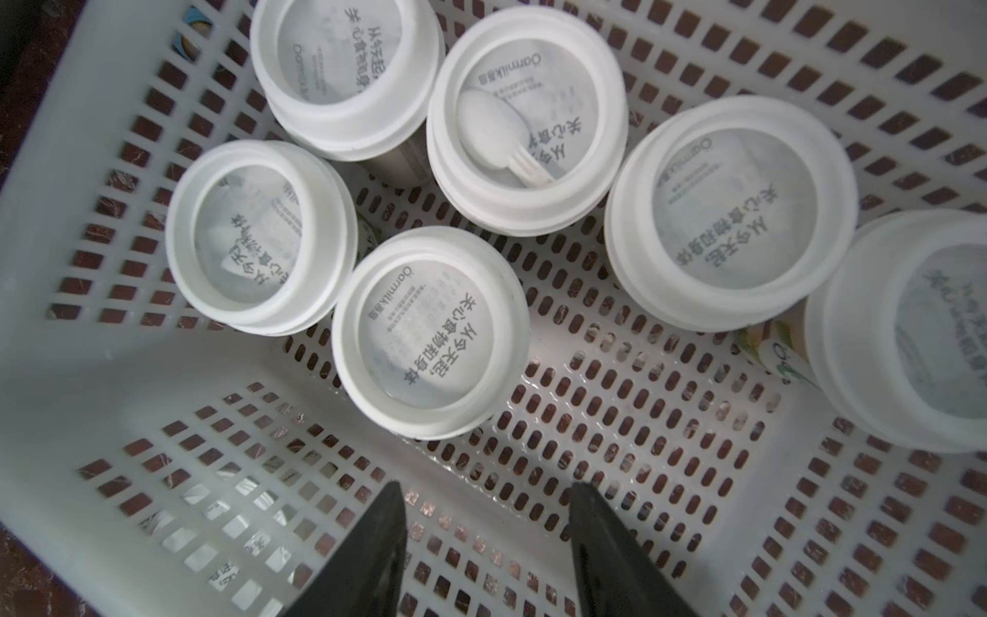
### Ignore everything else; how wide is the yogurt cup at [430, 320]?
67 millimetres.

